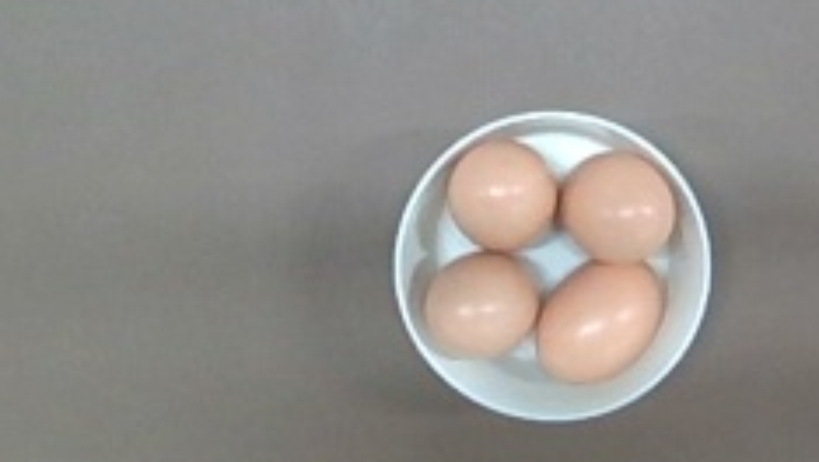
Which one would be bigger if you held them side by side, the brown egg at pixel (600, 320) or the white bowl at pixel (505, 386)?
white bowl
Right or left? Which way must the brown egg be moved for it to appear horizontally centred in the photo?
left
